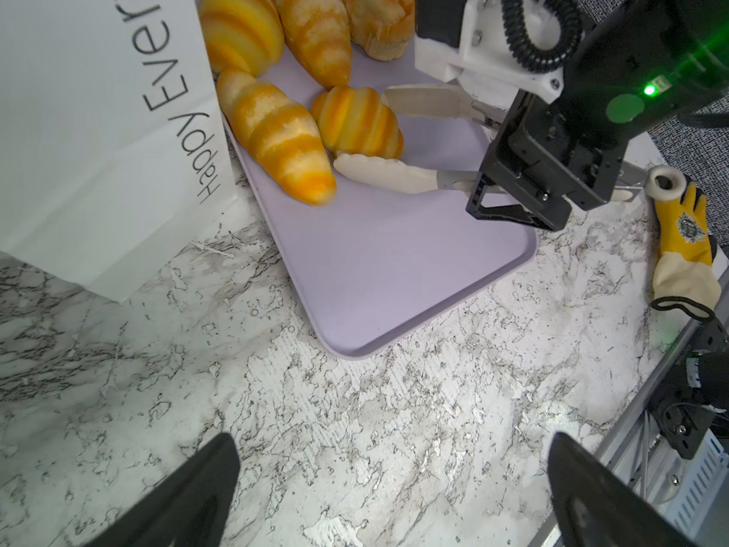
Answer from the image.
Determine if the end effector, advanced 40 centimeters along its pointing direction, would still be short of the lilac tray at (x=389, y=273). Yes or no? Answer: No.
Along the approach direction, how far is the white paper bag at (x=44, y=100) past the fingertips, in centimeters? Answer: About 5.8 centimeters, forward only.
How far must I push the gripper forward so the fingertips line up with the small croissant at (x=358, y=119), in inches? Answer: Roughly 9.6 inches.
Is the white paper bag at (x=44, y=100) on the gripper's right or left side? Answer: Pretty sure it's left.
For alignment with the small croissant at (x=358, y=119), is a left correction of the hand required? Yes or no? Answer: Yes.
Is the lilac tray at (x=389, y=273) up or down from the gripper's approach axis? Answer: Shift down.
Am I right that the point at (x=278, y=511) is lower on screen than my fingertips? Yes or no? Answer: Yes.
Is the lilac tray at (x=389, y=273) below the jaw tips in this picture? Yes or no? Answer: No.
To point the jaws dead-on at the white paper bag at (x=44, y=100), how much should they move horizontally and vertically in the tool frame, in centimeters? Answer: You'd move 11.3 centimeters left and 8.7 centimeters up.
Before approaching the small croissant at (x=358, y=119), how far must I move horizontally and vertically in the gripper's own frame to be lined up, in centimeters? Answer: Move 2.4 centimeters left and 7.2 centimeters up.
